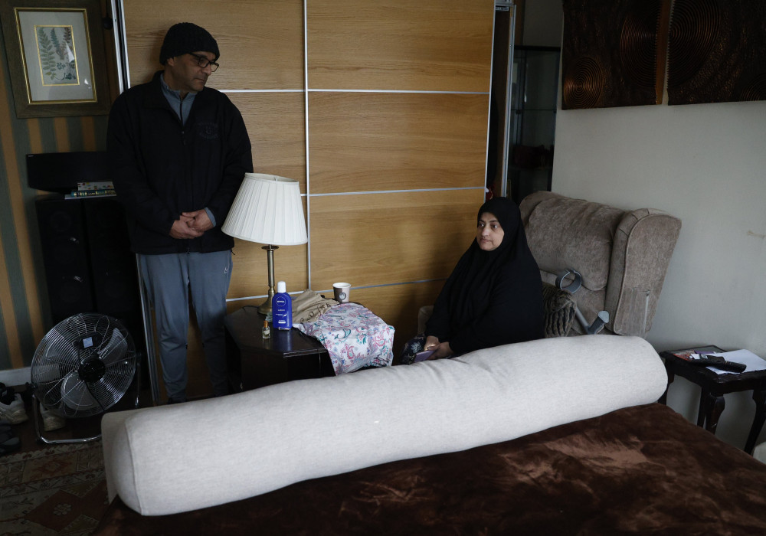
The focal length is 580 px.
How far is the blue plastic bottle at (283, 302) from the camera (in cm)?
237.9
